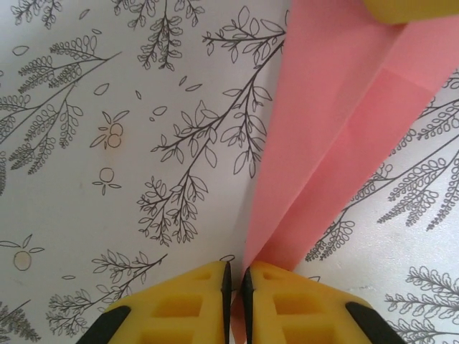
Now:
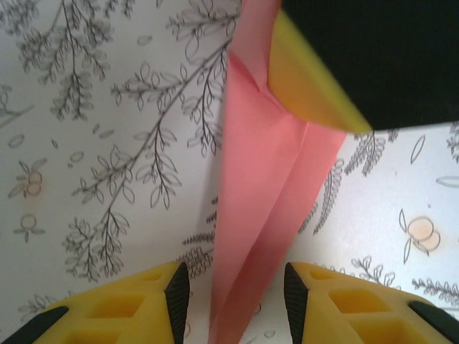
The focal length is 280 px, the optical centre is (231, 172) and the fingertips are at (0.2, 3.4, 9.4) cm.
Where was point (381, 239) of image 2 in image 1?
out of view
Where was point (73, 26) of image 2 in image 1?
out of view
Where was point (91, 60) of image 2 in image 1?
[184, 2]
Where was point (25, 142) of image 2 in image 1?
[109, 91]
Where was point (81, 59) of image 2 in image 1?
[174, 1]
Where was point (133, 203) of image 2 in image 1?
[214, 167]
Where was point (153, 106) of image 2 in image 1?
[248, 58]
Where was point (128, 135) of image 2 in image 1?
[217, 91]
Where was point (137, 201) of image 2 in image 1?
[219, 165]
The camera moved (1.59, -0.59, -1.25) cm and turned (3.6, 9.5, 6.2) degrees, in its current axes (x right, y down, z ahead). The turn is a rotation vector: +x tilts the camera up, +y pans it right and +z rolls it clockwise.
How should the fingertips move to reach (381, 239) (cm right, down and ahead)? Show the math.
In image 1: out of view, so can't triangulate
Depth: about 10.3 cm
Right of the camera = (x - centre x) * depth / focal length = (381 - 231) * 10.3 / 280 = 5.5 cm
Down from the camera = (y - centre y) * depth / focal length = (239 - 172) * 10.3 / 280 = 2.5 cm
Offset = (right, down, depth) - fingertips = (5.5, 2.5, 10.3) - (0.2, 3.4, 9.4) = (5.3, -0.9, 0.9) cm
Is that point where the fingertips would close? no
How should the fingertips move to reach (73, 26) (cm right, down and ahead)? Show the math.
In image 1: out of view, so can't triangulate
Depth: about 10.3 cm
Right of the camera = (x - centre x) * depth / focal length = (73 - 231) * 10.3 / 280 = -5.8 cm
Down from the camera = (y - centre y) * depth / focal length = (26 - 172) * 10.3 / 280 = -5.4 cm
Offset = (right, down, depth) - fingertips = (-5.8, -5.4, 10.3) - (0.2, 3.4, 9.4) = (-6.0, -8.8, 0.9) cm
Is that point where the fingertips would close? no
